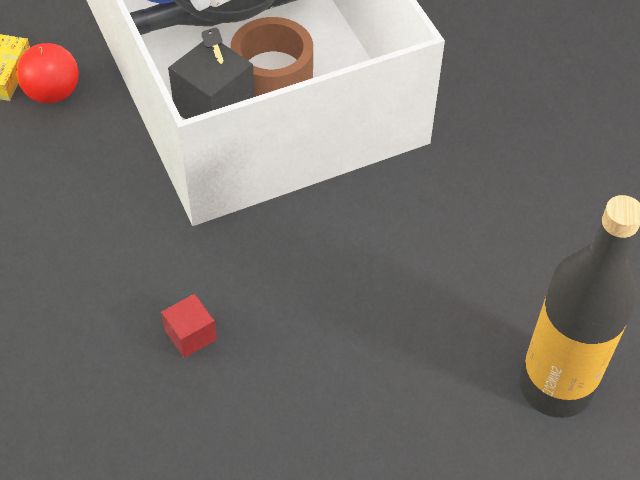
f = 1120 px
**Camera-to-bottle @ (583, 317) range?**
0.97m.

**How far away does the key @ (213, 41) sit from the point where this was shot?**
1.29m.

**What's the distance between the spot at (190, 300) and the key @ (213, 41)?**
0.32m.

